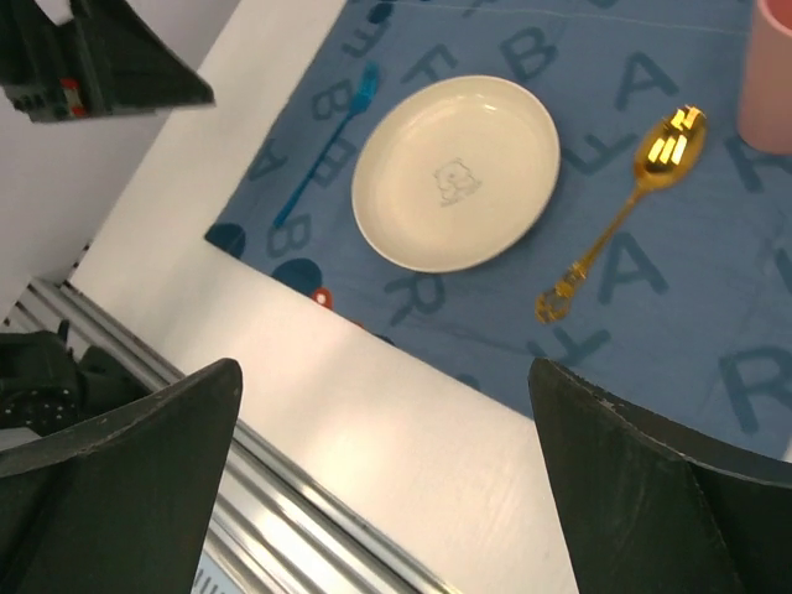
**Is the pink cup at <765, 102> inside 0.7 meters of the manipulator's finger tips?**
Yes.

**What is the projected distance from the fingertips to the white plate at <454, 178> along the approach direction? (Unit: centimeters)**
Looks like 30.8 centimeters.

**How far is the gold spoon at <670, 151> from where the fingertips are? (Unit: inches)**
I'd put it at 13.5 inches.

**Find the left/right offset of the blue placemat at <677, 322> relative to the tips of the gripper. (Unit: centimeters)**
Roughly 21.2 centimeters right for the blue placemat at <677, 322>.

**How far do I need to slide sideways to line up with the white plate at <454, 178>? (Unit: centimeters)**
It comes to 6.1 centimeters right.

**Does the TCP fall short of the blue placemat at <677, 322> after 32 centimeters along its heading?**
No.

